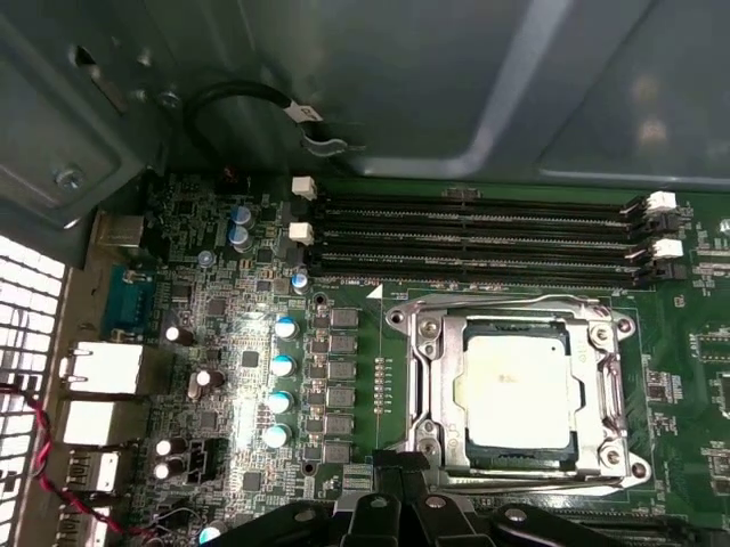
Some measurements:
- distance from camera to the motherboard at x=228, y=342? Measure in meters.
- About 0.184 m.
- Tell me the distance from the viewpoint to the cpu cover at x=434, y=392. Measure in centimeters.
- About 17.4 cm.
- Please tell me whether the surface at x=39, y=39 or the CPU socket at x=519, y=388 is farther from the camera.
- The CPU socket at x=519, y=388.
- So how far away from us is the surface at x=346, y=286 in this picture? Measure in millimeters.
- About 190 mm.
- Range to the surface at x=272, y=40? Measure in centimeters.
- About 13.3 cm.
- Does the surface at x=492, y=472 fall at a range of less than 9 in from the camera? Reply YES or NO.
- YES.
